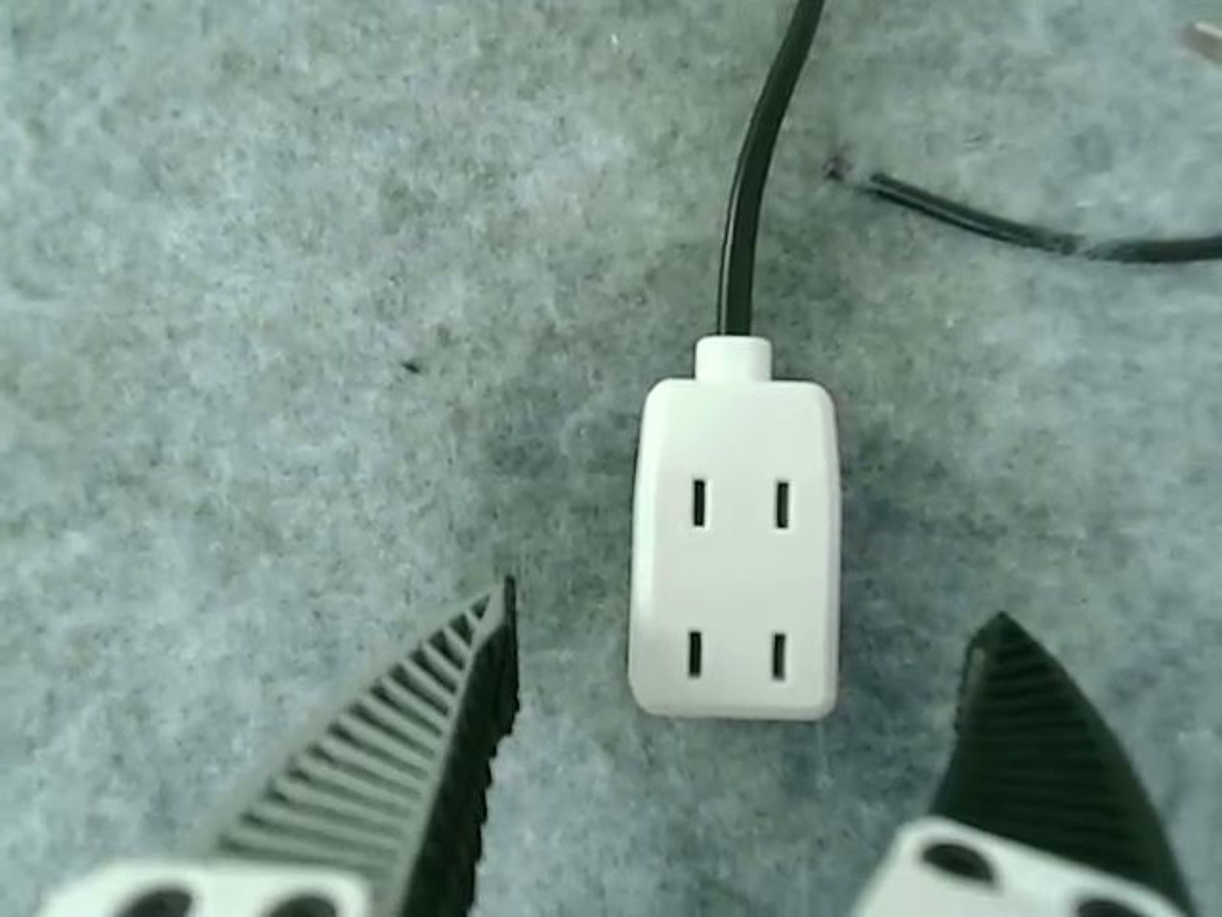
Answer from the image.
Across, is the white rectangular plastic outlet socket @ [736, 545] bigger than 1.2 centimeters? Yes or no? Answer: yes
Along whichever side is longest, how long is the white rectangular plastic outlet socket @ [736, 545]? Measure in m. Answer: 0.052 meters
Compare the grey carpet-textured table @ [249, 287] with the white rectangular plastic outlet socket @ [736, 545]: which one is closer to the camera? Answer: the white rectangular plastic outlet socket
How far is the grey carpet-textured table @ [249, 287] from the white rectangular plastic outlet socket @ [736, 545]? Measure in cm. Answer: 9.3 centimeters
